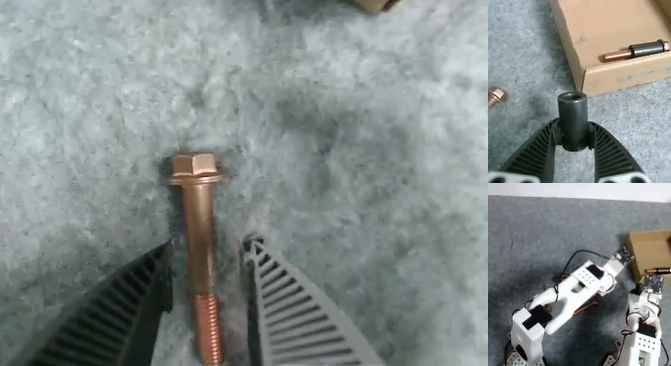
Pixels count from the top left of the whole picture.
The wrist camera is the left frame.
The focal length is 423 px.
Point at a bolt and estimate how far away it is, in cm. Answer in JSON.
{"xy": [196, 212], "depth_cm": 13.8}
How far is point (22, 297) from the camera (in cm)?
15.4
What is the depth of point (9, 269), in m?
0.154
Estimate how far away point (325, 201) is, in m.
0.138
